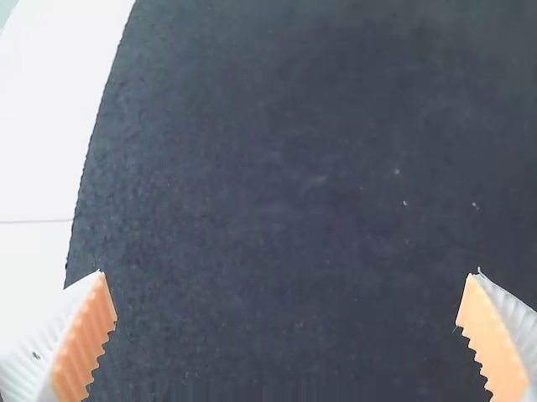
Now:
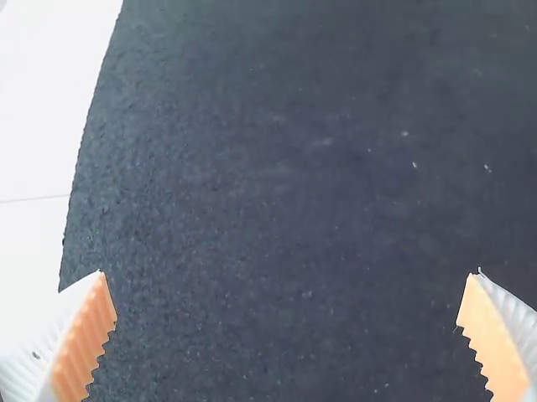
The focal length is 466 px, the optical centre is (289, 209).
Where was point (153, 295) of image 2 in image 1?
[153, 319]
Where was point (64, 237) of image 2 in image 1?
[67, 261]
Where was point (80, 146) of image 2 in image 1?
[82, 172]
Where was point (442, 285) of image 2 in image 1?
[425, 317]
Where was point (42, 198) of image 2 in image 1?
[44, 220]
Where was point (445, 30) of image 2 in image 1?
[437, 72]
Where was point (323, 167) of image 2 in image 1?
[316, 205]
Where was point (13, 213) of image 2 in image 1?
[15, 233]
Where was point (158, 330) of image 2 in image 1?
[158, 353]
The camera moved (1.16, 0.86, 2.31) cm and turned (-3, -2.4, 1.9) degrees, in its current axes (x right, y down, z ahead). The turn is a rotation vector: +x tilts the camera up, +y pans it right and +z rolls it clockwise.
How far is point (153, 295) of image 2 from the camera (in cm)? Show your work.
Same point in image 1: (153, 319)
Lens distortion: too large to triangulate
Depth by eye ≈ 32.3 cm
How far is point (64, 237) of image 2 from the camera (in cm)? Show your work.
Same point in image 1: (67, 261)
Lens distortion: too large to triangulate
Depth by eye ≈ 34.7 cm
